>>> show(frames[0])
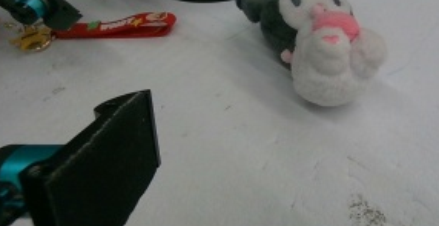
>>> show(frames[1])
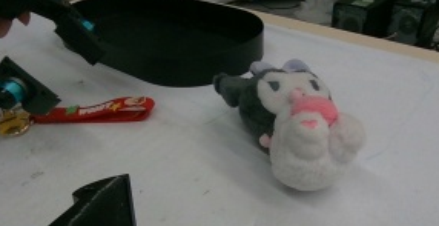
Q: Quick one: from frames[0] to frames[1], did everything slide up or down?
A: down
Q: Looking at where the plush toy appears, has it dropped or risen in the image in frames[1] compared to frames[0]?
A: dropped
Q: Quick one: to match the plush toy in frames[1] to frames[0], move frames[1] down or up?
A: up
